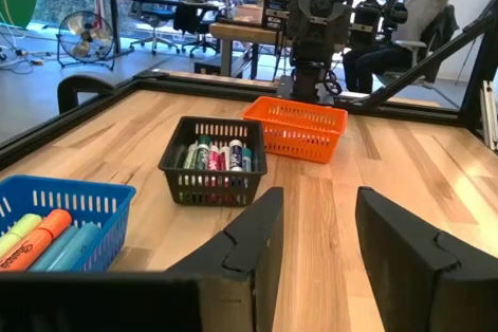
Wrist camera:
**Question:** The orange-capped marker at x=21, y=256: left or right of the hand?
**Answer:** left

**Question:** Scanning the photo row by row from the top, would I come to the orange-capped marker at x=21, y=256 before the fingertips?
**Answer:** no

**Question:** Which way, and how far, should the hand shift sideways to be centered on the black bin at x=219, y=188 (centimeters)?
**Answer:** left by 8.9 centimeters

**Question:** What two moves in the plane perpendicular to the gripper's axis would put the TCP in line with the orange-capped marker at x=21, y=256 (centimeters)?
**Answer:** left by 20.6 centimeters; down by 10.5 centimeters

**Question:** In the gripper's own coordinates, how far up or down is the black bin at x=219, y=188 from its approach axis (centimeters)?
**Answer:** down by 11.7 centimeters

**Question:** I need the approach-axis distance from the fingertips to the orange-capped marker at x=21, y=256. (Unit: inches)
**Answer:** 4.2 inches

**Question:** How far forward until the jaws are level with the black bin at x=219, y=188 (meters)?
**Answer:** 0.238 meters

